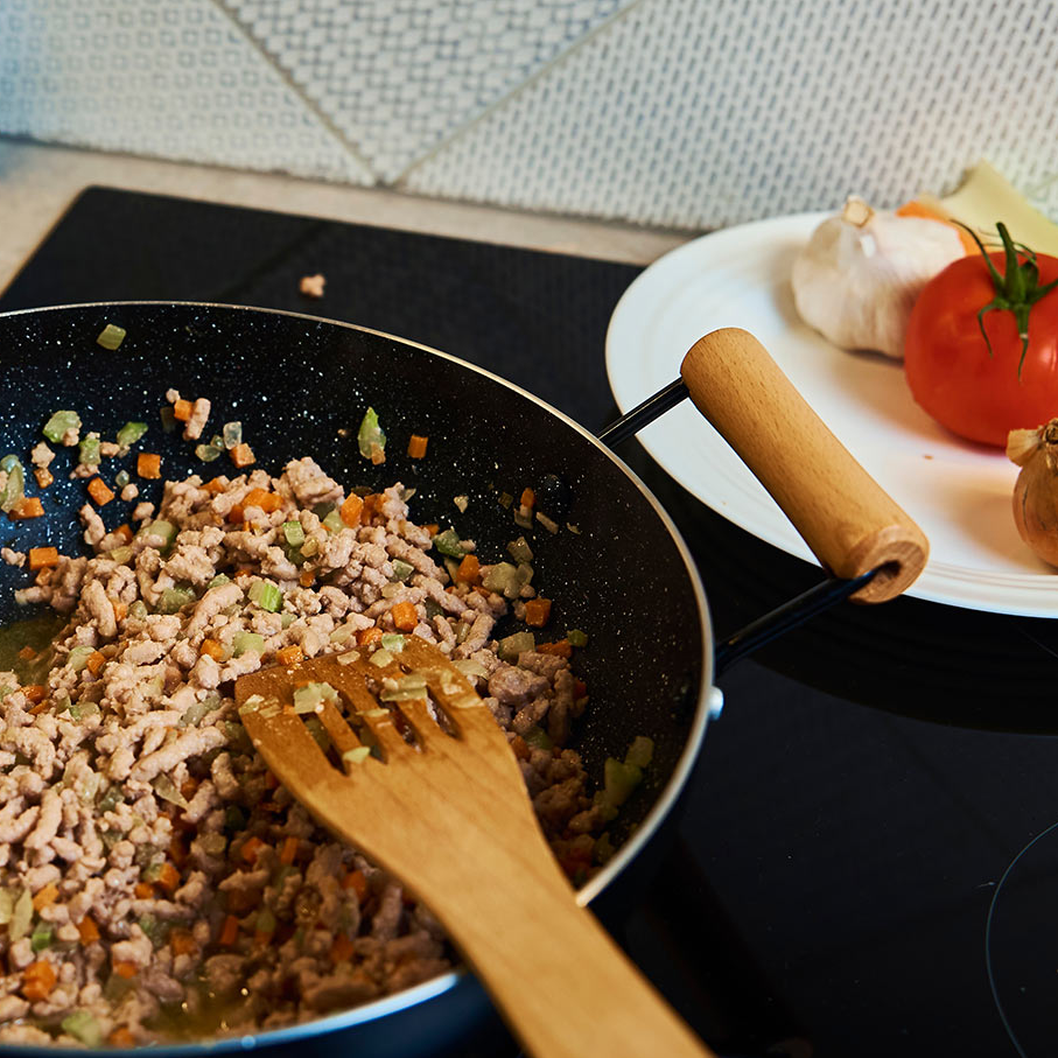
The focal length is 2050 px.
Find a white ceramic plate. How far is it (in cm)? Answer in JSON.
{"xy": [958, 469], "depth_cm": 65.6}
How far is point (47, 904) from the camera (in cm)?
50.6
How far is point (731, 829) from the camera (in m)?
0.546
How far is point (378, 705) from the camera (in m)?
0.521
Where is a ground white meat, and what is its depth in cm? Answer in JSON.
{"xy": [64, 783], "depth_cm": 53.4}
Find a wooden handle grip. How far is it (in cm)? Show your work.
Position in the image: (804, 464)
Endpoints: (699, 342), (906, 586)
Size in the image = √((906 - 699)² + (586 - 342)²) = 320 px
Physical size ≈ 8.1 cm
Depth = focal length × physical size / size in the image = 2050 × 8.1 / 320 = 51.9 cm
